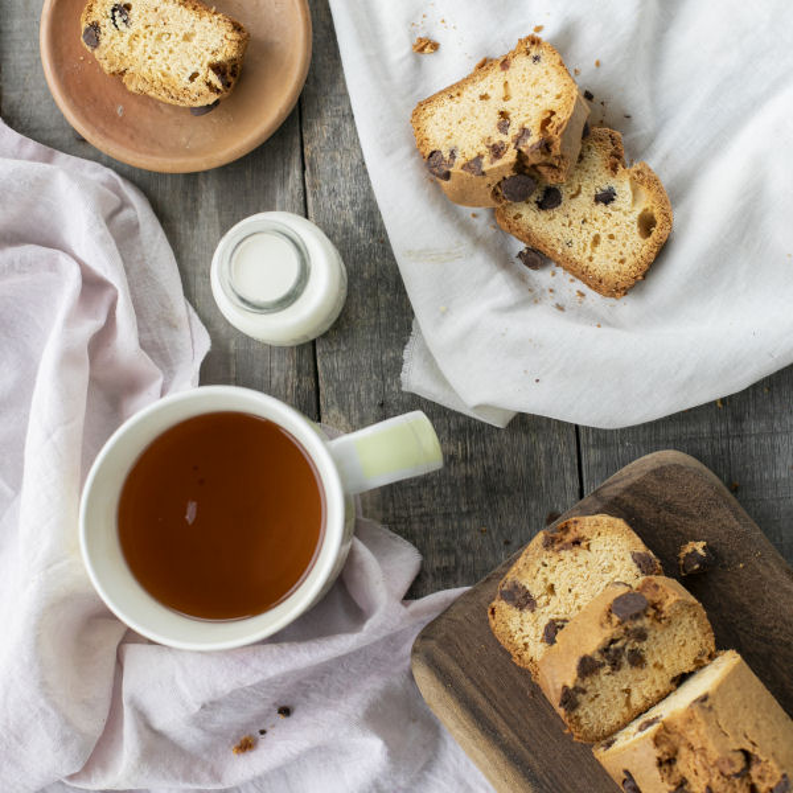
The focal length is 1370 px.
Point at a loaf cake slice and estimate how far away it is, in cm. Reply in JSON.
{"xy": [624, 654], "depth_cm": 46.9}
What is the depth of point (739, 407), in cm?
53.0
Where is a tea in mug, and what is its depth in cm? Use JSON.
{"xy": [221, 516], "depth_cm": 48.0}
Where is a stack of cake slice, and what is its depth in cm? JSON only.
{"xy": [543, 168], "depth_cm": 49.8}
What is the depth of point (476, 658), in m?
0.496
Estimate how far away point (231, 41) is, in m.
0.500
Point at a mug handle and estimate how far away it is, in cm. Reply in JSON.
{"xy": [386, 452], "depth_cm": 45.2}
